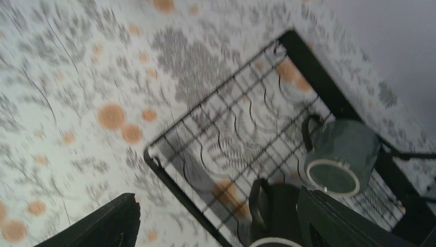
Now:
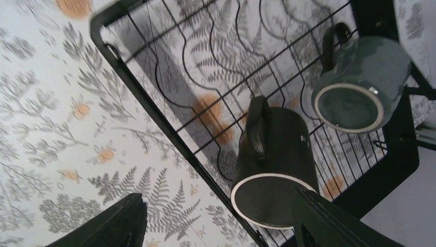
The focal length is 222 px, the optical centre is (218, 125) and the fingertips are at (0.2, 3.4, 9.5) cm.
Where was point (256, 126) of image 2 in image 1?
[256, 204]
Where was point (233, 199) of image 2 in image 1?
out of view
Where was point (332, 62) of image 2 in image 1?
[310, 144]
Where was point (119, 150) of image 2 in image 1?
[161, 230]
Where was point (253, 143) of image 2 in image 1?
[255, 217]
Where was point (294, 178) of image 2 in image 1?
[289, 241]
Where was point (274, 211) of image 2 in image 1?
out of view
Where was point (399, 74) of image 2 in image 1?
[364, 148]
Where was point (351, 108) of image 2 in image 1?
[334, 177]
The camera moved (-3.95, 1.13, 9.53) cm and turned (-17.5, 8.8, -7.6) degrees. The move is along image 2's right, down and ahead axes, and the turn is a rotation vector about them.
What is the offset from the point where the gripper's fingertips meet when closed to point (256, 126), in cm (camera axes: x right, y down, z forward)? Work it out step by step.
Same point in image 1: (256, 204)
Lens distortion: small
Corrected for the turn = (256, 204) rotated by (17.5, -8.8, 7.6) degrees = (215, 134)
Parallax in x = 215 - 256 = -41 px
Pixels from centre = 215 - 218 = -3 px
Depth = (focal length · move right - pixels from centre · move ahead) / parallax = (222 · (-3.95) - (-3) · 9.53) / (-41) = (-876.9 - (-28.59)) / (-41) = -848.31 / (-41) = 20.7 cm
Right of the camera = (x - centre x) · depth / focal length = (256 - 218) · 20.7 / 222 = 3.5 cm
Down from the camera = (y - centre y) · depth / focal length = (126 - 125) · 20.7 / 222 = 0.1 cm
Offset = (right, down, depth) - fingertips = (3.5, 0.1, 20.7) - (0.2, 3.4, 9.5) = (3.3, -3.3, 11.2) cm
Between the fingers? no
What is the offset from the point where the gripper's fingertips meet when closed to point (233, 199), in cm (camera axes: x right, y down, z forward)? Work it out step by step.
Same point in image 1: out of view, so can't triangulate
Depth by eye ≈ 21.2 cm
Right of the camera = (x - centre x) · depth / focal length = (233 - 218) · 21.2 / 222 = 1.4 cm
Down from the camera = (y - centre y) · depth / focal length = (199 - 125) · 21.2 / 222 = 7.1 cm
Offset = (right, down, depth) - fingertips = (1.4, 7.1, 21.2) - (0.2, 3.4, 9.5) = (1.2, 3.7, 11.7) cm
Between the fingers? no
